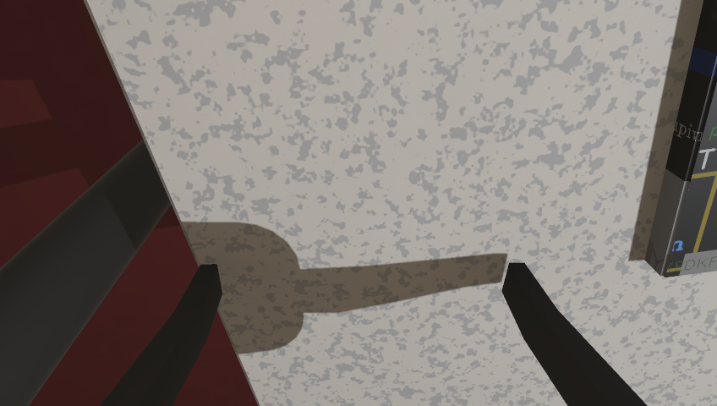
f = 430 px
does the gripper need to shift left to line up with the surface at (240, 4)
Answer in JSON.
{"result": true}
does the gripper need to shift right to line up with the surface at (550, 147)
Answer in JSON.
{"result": true}
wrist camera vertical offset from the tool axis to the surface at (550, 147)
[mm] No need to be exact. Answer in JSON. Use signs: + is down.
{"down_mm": -46}
